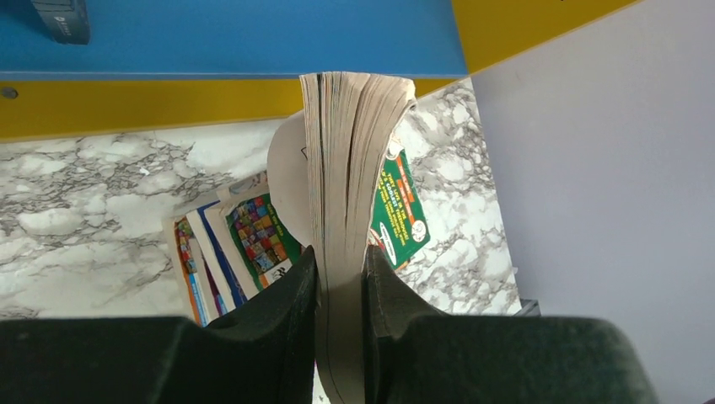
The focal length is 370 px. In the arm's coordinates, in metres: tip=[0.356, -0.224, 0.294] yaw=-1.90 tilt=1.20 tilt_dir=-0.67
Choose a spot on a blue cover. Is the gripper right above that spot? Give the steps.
Blue cover: at (177, 38)
Spot straight below the gripper: (163, 266)
Gap right in the picture ≈ -0.041 m (as if seen from straight overhead; perspective puts the point's pixel right of the landing spot)
Gap up in the picture ≈ 0.151 m
Picture right, in the arm's axes = (cos(yaw), sin(yaw)) = (cos(-1.90), sin(-1.90)) = (-0.323, -0.946)
Picture up, in the arm's axes = (-sin(yaw), cos(yaw)) = (0.946, -0.323)
Move = gap right × picture right + gap up × picture up = -0.041 × (-0.323, -0.946) + 0.151 × (0.946, -0.323) = (0.156, -0.010) m
New position = tip + move = (0.356, -0.224) + (0.156, -0.010) = (0.512, -0.234) m
Length of the move = √(0.156² + (-0.010)²) = 0.156 m
Lined up (within 0.02 m)? 0.156 ≥ 0.02, so no
